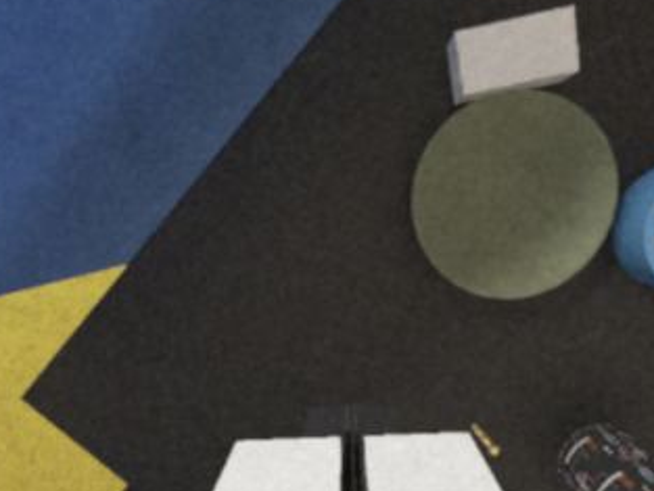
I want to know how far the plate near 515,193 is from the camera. 40.3 cm.
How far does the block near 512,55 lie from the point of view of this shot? 36.7 cm.
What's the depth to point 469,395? 41.9 cm.
